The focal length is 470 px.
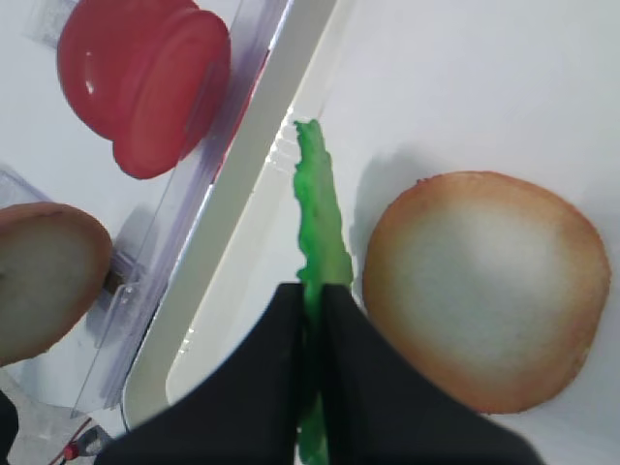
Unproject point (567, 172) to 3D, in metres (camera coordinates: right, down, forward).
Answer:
(0.102, -0.018, 0.190)

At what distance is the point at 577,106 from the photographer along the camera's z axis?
18.9 centimetres

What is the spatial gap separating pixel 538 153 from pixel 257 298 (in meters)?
0.152

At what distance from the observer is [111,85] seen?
199mm

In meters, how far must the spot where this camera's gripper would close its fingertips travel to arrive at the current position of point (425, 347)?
0.097

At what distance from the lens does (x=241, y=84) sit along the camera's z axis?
244 millimetres

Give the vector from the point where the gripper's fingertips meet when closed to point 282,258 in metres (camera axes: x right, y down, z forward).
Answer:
(-0.015, -0.004, 0.124)

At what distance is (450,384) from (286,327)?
0.426 feet

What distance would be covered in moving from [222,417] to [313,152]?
8.4 cm

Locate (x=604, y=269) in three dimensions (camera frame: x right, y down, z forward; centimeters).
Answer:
(10.9, 1.9, 17.7)

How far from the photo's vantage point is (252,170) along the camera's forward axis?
246 mm

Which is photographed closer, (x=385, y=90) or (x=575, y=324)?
(x=575, y=324)

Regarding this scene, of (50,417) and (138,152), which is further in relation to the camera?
(50,417)

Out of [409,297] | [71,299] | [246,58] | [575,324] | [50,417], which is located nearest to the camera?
[575,324]

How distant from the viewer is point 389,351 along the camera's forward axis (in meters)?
0.085

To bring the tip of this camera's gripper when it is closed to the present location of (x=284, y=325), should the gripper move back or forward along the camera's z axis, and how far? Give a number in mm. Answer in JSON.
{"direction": "back", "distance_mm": 28}

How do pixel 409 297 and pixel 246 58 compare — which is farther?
pixel 246 58

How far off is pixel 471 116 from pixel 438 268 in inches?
2.66

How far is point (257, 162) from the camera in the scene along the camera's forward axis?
0.246 meters

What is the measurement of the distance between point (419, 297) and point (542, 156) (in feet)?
0.251

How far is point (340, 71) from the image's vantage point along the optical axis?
0.231m

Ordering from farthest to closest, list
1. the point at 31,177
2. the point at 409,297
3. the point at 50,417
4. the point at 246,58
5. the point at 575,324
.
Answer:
the point at 50,417 → the point at 31,177 → the point at 246,58 → the point at 409,297 → the point at 575,324

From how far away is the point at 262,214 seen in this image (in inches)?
9.87

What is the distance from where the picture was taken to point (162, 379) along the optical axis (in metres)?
0.273

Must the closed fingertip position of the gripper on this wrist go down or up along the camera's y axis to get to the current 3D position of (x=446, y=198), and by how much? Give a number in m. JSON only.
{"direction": "up", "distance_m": 0.033}

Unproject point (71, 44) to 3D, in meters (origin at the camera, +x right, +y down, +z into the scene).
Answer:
(-0.102, -0.074, 0.202)

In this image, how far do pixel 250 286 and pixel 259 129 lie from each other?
83 millimetres
